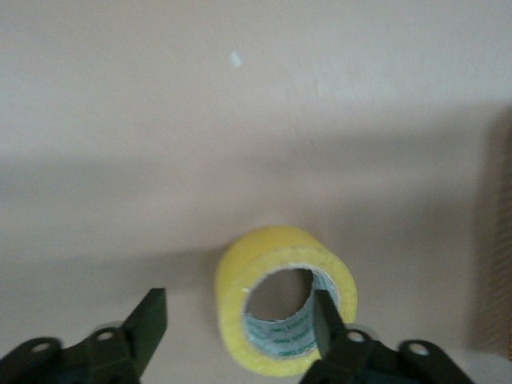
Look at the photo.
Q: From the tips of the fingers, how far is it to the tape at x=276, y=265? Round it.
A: roughly 6 centimeters
